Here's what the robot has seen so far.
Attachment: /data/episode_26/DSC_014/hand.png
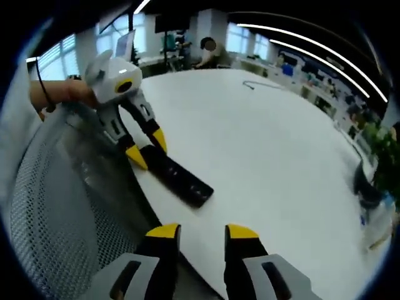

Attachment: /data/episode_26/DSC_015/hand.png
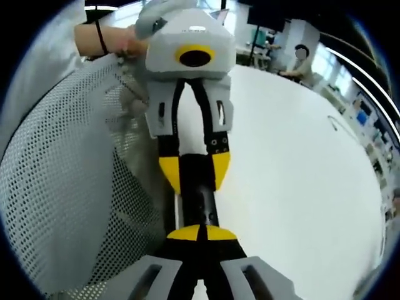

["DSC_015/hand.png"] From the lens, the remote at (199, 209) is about 132 millimeters away.
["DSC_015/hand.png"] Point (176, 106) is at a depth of 135 millimeters.
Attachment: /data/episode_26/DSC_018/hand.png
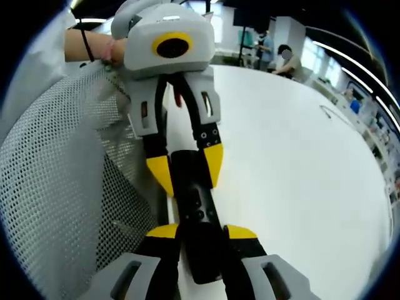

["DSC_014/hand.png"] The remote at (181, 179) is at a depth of 192 millimeters.
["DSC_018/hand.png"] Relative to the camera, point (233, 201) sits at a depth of 139 millimeters.
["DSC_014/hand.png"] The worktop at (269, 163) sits 247 millimeters from the camera.
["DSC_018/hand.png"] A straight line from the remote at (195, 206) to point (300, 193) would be 146 millimeters long.
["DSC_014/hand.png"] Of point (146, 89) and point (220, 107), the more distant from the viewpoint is point (146, 89).
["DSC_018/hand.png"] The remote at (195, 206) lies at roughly 116 millimeters from the camera.
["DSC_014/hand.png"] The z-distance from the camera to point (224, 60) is 1775 millimeters.
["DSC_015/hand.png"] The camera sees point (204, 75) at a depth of 108 millimeters.
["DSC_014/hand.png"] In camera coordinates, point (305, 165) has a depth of 251 millimeters.
